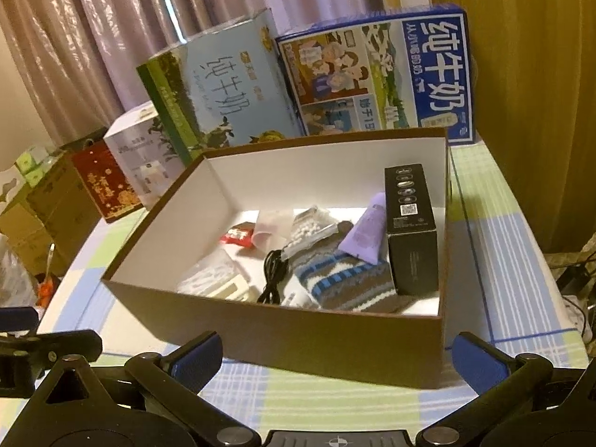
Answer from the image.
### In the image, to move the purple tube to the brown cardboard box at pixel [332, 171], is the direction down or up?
up

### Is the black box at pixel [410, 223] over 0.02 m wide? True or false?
True.

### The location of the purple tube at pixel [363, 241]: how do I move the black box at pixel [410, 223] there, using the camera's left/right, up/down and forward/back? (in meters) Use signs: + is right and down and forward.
-0.035, 0.014, 0.086

